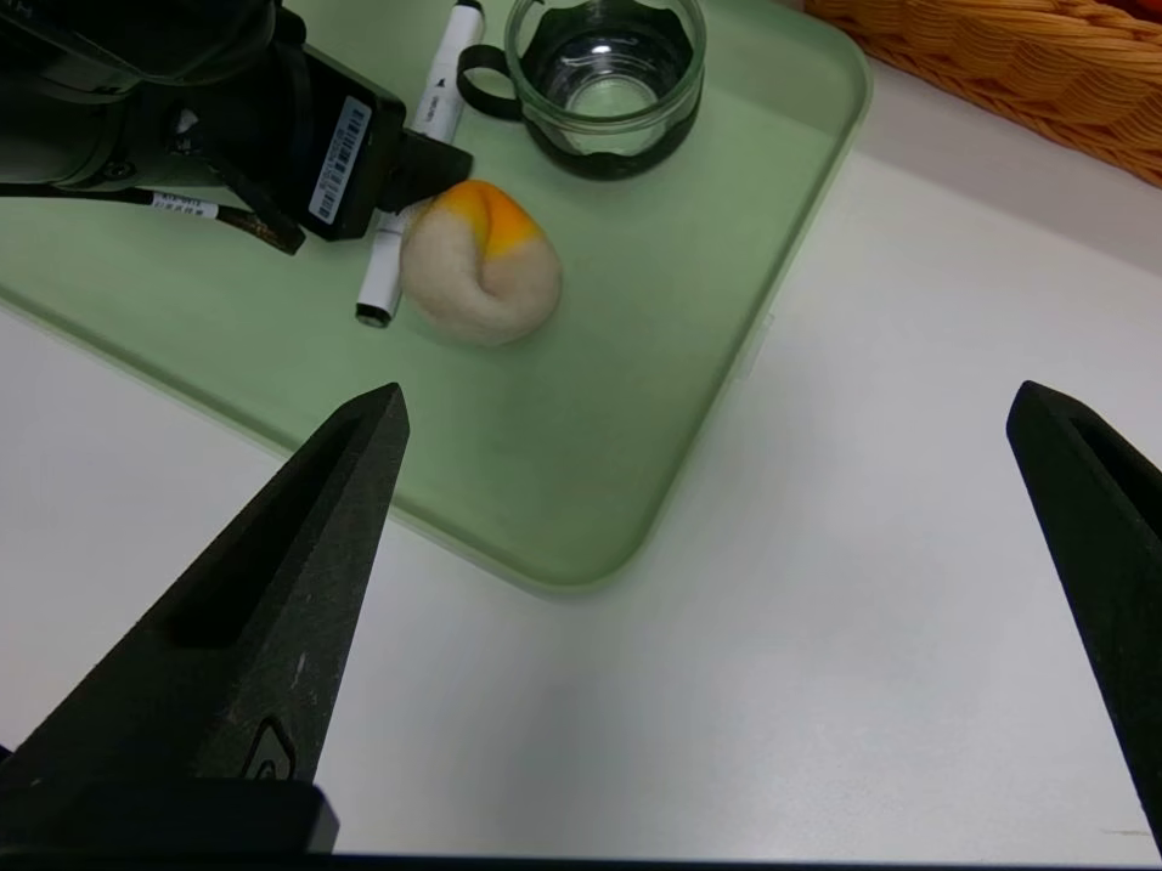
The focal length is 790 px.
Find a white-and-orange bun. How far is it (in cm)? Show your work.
Pixel: (481, 263)
Edge pixels: (425, 214), (538, 327)
Apparent size = √((538 - 425)² + (327 - 214)²) = 160 px
Real size ≈ 5.7 cm
Depth = focal length · real size / apparent size = 790 · 5.7 / 160 = 28.1 cm
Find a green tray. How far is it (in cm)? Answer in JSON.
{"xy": [558, 420], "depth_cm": 31.4}
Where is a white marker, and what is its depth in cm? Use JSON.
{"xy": [439, 111], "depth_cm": 33.7}
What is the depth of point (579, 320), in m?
0.32
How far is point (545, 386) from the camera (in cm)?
31.7
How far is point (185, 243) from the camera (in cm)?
33.6
